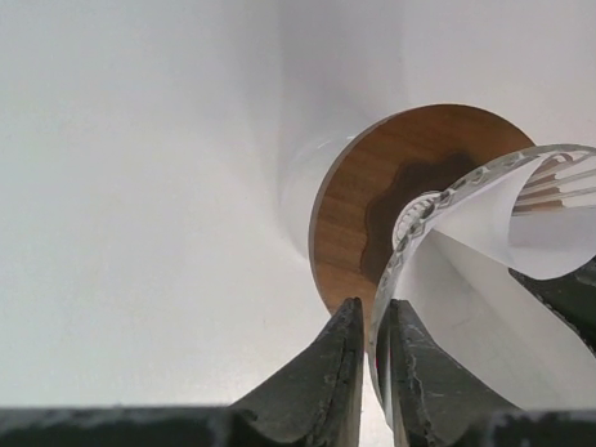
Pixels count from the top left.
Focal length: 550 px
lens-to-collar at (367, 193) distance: 19.2 centimeters.
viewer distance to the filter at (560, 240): 13.7 centimeters.
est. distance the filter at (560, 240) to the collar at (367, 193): 7.2 centimeters.
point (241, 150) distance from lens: 32.7 centimeters.
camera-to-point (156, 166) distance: 32.1 centimeters.
